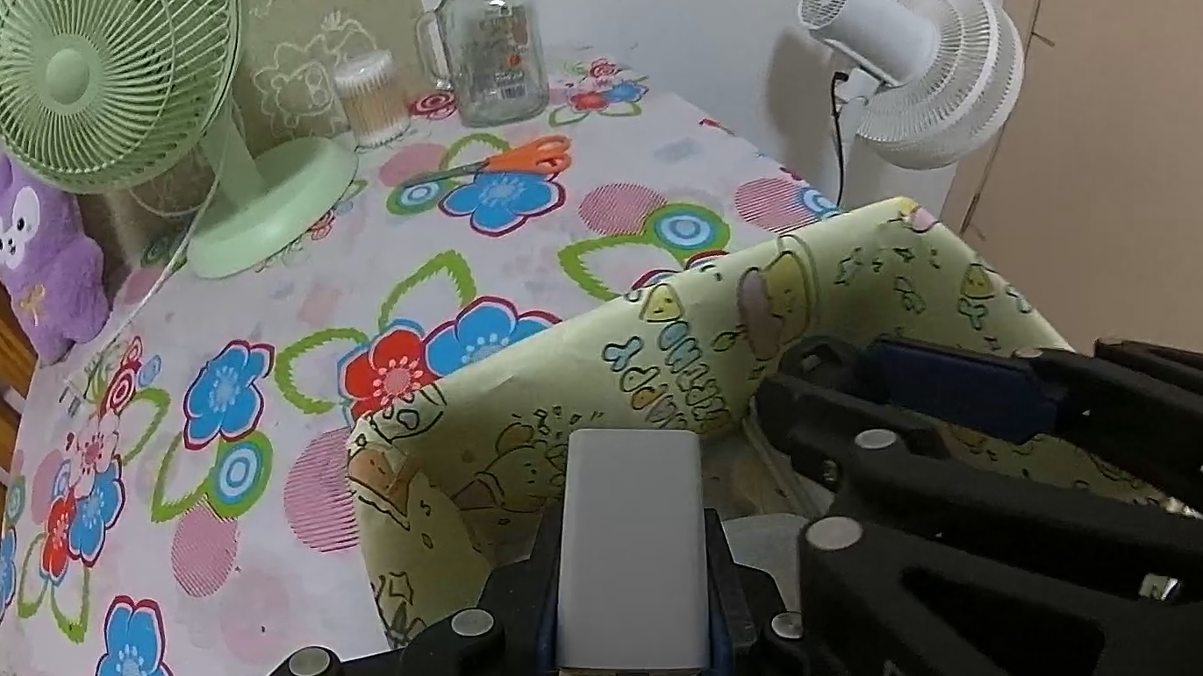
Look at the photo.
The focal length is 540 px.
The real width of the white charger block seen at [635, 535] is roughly 2.5 cm.
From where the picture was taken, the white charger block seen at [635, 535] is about 9.1 cm away.
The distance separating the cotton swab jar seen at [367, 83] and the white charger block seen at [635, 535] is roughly 44.2 cm.
